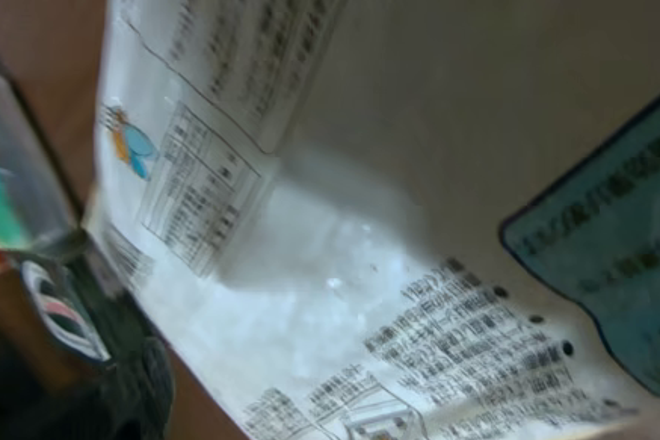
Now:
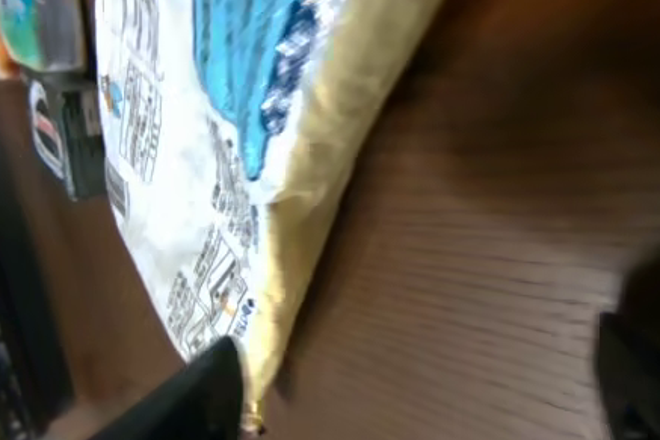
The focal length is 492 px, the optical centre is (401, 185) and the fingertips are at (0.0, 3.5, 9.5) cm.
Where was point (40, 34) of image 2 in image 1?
[16, 208]
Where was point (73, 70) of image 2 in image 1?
[67, 233]
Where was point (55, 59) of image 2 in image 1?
[42, 230]
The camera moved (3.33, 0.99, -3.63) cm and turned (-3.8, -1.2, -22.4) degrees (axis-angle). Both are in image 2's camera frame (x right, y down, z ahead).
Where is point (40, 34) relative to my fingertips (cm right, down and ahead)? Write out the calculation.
In image 1: (16, 208)
Lens distortion: small, but the parallax is too slight for a reliable depth
Estimated depth ≈ 24.3 cm
Right of the camera ≈ -18.1 cm
Down from the camera ≈ -7.6 cm
Offset = (right, down, depth) - fingertips = (-18.1, -7.6, 24.3) - (0.0, 3.5, 9.5) = (-18.1, -11.1, 14.8) cm
Would closing now pinch that exact spot? no
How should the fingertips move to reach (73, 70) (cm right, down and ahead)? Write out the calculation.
In image 1: (67, 233)
Lens distortion: small
Corrected for the turn = (67, 233) rotated by (3.8, 1.2, 22.4) degrees = (93, 73)
Shift in x = 93 - 73 = 20 px
Pixels from centre = 93 - 401 = -308 px
Depth = (focal length * move right - pixels from centre * move ahead) / shift = (492 * 3.33 - (-308) * (-3.63)) / 20 = (1638.36 - 1118.04) / 20 = 520.32 / 20 = 26.0 cm
Right of the camera ≈ -17.6 cm
Down from the camera ≈ -6.2 cm
Offset = (right, down, depth) - fingertips = (-17.6, -6.2, 26.0) - (0.0, 3.5, 9.5) = (-17.6, -9.7, 16.5) cm
Would closing now pinch that exact spot? no
